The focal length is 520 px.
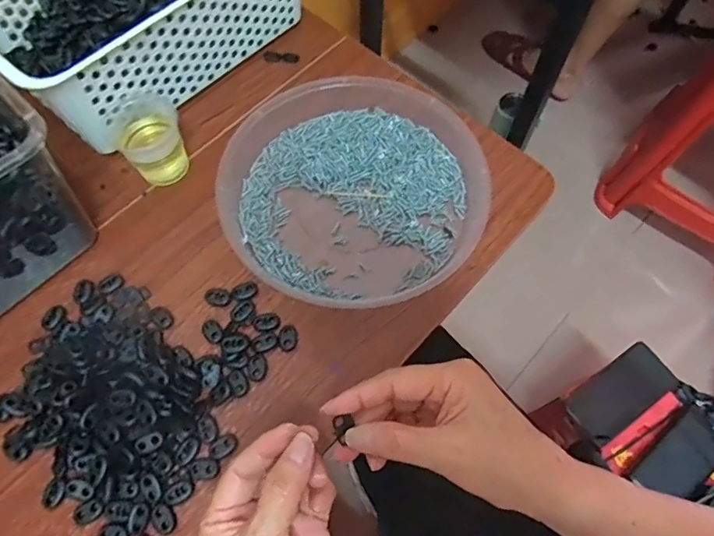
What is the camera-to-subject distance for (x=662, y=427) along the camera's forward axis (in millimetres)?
717

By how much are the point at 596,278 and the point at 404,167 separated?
29.90 inches

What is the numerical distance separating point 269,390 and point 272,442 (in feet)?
0.46

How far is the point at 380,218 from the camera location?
471 millimetres

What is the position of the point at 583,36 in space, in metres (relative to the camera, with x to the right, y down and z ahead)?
(0.461, -0.472, 1.059)

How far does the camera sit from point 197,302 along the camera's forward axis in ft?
1.47

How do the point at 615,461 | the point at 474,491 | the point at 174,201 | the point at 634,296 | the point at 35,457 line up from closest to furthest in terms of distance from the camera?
the point at 474,491 → the point at 35,457 → the point at 174,201 → the point at 615,461 → the point at 634,296

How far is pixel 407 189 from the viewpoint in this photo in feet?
1.59

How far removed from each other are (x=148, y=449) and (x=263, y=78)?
0.38m

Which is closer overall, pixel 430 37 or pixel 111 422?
pixel 111 422

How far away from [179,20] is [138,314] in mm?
259

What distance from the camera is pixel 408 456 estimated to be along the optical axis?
0.941ft

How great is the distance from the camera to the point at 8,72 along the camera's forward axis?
1.328 feet

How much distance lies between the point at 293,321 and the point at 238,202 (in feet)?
0.40

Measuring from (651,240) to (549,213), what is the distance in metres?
0.21

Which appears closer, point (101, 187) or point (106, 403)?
point (106, 403)

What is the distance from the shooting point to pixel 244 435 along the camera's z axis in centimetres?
41.2

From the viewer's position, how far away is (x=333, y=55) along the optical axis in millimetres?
565

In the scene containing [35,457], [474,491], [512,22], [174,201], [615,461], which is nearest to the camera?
[474,491]

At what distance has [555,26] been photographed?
0.76 m

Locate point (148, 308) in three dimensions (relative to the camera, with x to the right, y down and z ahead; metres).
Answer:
(-0.177, 0.034, 0.441)

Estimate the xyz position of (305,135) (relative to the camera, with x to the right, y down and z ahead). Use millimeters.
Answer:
(-51, -130, 513)

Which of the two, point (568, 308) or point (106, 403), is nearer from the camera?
point (106, 403)
